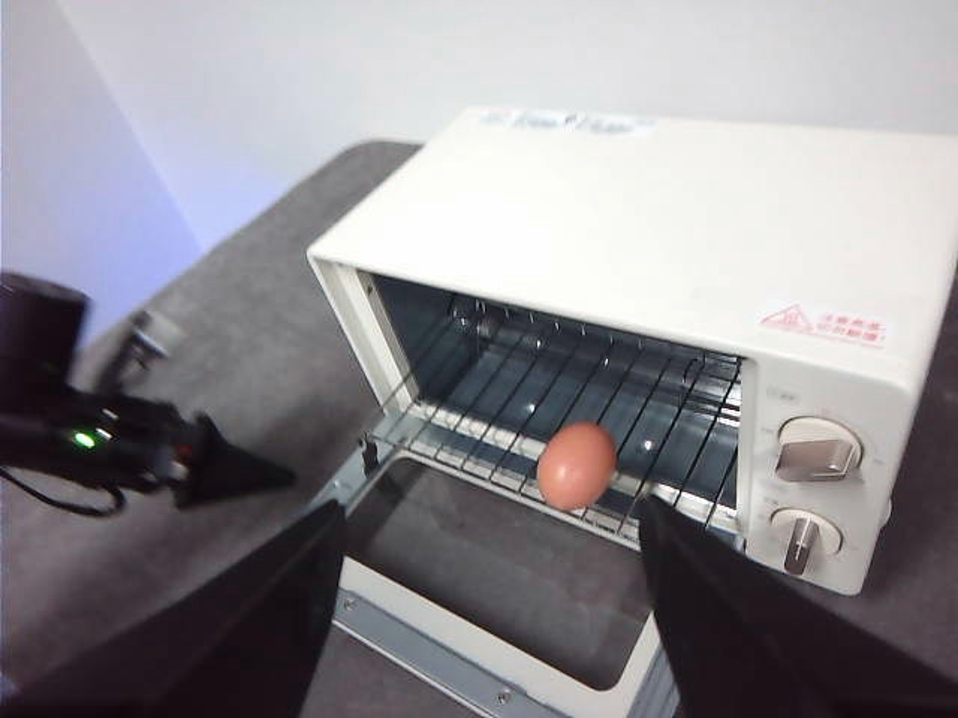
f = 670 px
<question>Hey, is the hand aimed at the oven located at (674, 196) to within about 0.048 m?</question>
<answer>no</answer>
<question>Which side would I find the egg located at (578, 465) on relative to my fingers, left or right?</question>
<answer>right</answer>
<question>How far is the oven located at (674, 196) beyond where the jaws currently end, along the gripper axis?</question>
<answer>0.308 m</answer>
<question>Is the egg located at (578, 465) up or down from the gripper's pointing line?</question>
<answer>down</answer>
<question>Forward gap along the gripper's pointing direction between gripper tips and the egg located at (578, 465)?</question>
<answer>0.262 m</answer>
